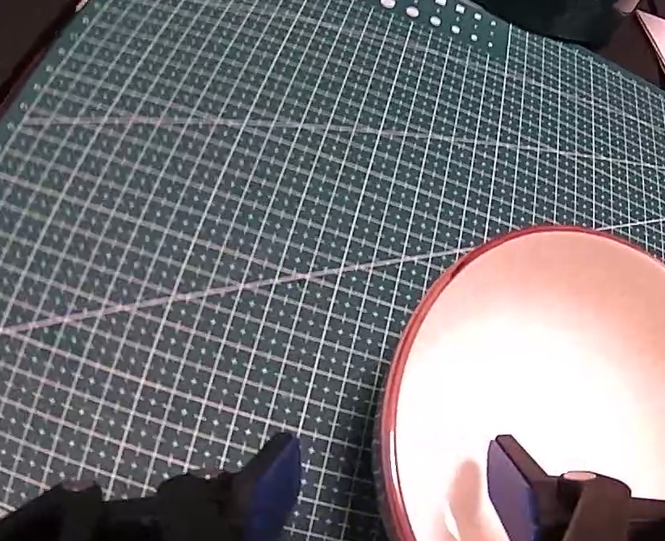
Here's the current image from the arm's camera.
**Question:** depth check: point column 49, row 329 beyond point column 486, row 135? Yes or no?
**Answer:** No

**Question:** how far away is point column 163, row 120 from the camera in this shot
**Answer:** ~0.208 m

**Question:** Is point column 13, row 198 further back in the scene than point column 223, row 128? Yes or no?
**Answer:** No

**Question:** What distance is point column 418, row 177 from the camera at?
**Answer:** ~0.224 m

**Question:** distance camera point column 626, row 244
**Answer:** ~0.143 m

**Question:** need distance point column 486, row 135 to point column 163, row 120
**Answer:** ~0.131 m

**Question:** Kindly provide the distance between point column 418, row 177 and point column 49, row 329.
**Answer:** ~0.141 m

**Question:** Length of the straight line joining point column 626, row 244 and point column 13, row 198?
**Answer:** ~0.190 m

